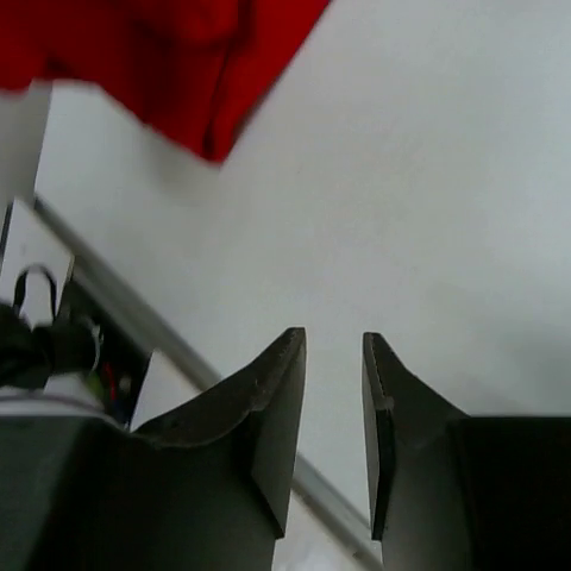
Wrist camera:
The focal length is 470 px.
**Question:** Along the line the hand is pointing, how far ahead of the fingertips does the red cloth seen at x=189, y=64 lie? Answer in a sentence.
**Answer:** For the fingertips to be even with the red cloth seen at x=189, y=64, the arm must advance 346 mm.

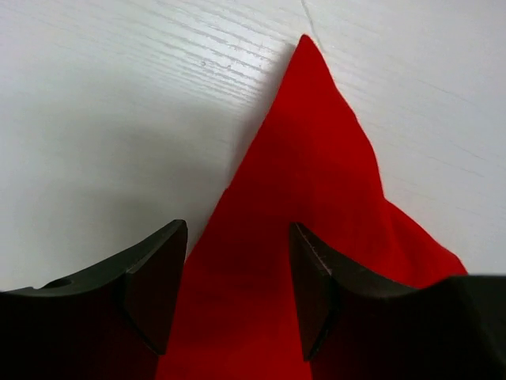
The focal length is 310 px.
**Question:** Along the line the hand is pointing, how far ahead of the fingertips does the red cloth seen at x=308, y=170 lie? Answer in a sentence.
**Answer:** For the fingertips to be even with the red cloth seen at x=308, y=170, the arm must advance 24 mm.

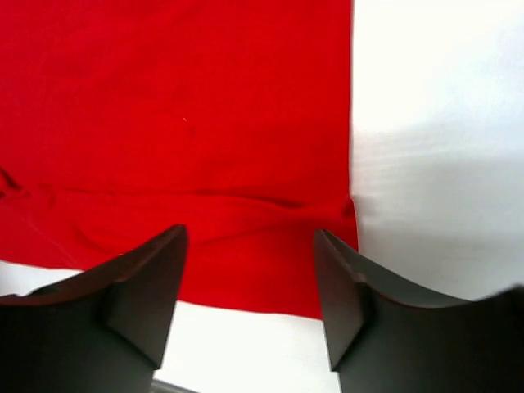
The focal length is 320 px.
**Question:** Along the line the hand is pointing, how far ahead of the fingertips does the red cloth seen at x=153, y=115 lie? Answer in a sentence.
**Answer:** For the fingertips to be even with the red cloth seen at x=153, y=115, the arm must advance 126 mm.

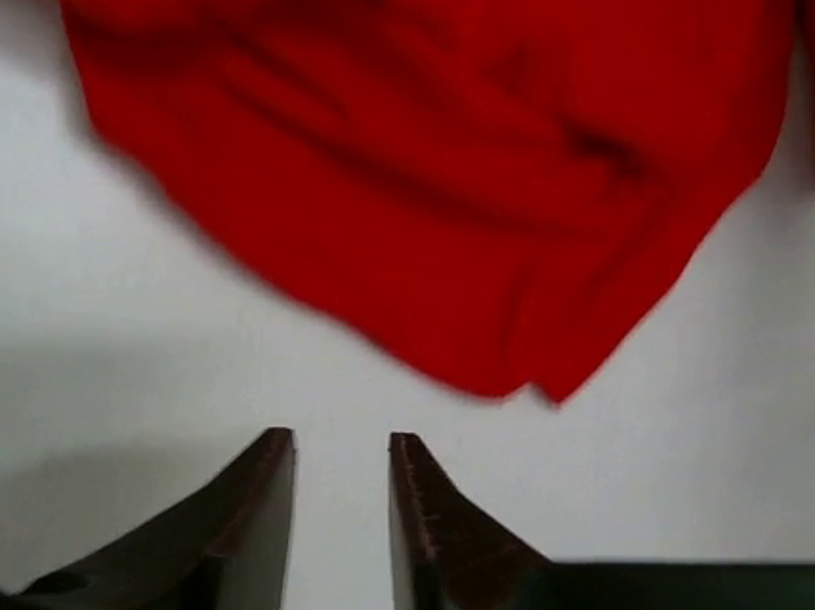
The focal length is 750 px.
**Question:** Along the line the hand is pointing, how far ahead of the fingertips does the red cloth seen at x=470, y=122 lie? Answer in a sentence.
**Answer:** For the fingertips to be even with the red cloth seen at x=470, y=122, the arm must advance 135 mm.

